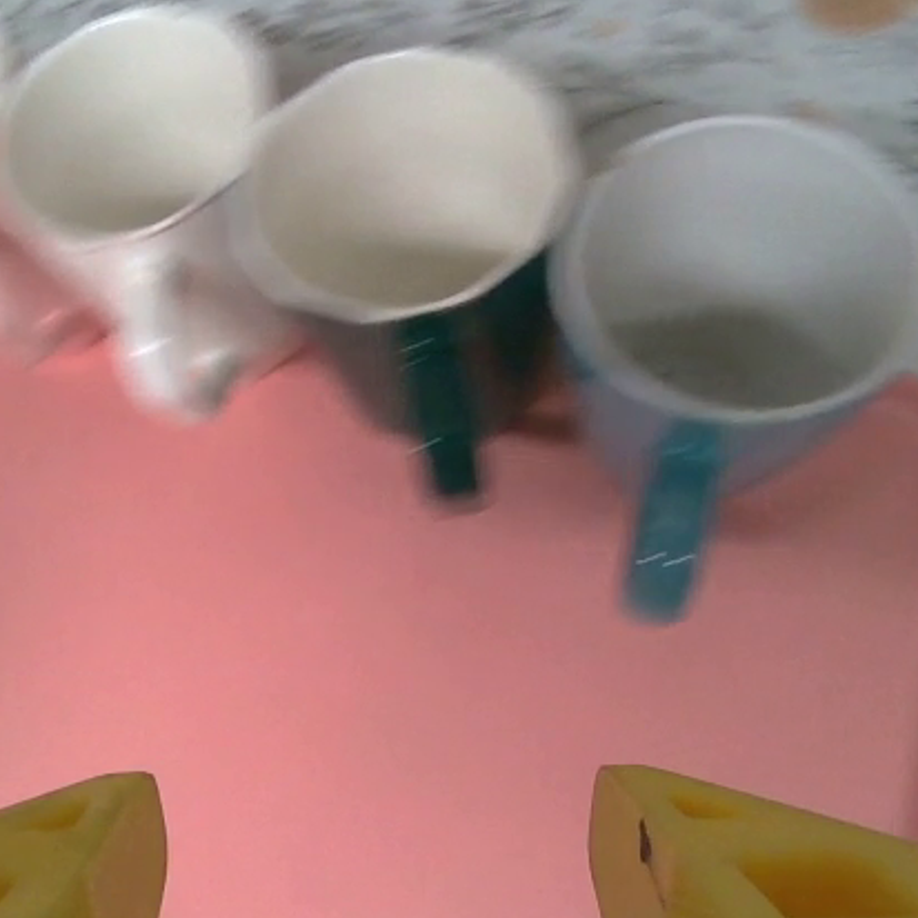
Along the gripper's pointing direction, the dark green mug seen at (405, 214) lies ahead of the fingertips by 7.4 inches.
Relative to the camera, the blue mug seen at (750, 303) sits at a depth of 9.9 inches.
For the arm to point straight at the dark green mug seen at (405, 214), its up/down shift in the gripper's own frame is 1.4 inches up.
